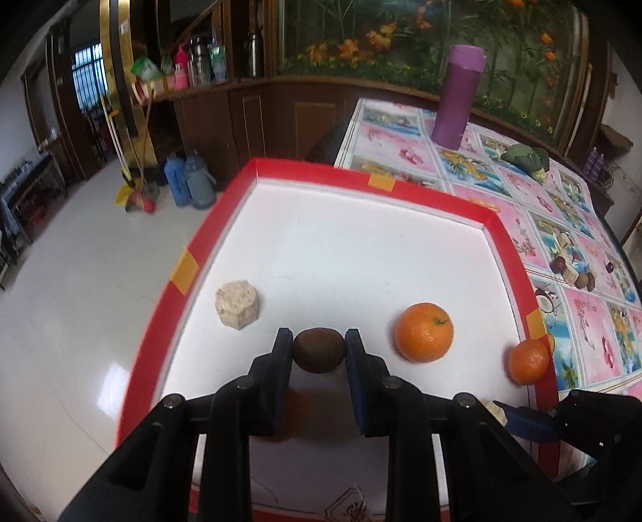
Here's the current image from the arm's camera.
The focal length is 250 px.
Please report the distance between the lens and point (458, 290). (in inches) Its depth is about 6.8 inches.
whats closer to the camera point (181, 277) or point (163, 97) Point (181, 277), I think.
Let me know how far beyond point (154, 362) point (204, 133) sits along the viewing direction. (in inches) Looks like 43.1 inches.
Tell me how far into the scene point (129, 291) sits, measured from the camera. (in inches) Around 41.0 inches.
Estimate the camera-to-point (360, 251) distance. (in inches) Close to 7.4 inches.
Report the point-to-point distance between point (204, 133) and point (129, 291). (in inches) Estimated: 39.5 inches.
